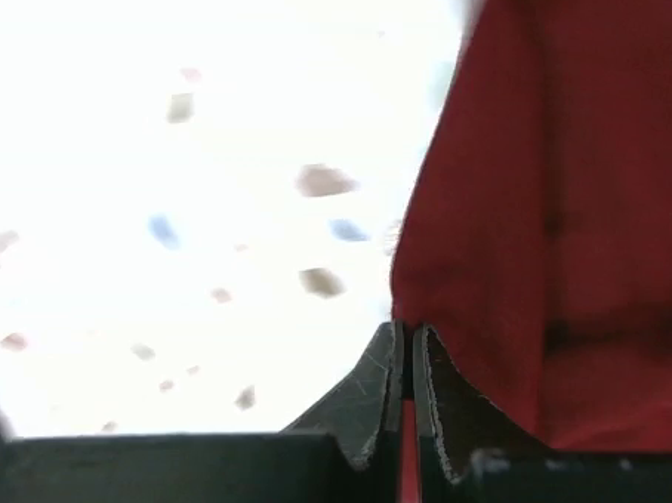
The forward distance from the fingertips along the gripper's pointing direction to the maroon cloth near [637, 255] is 4cm.
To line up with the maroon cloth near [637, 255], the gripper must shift right.
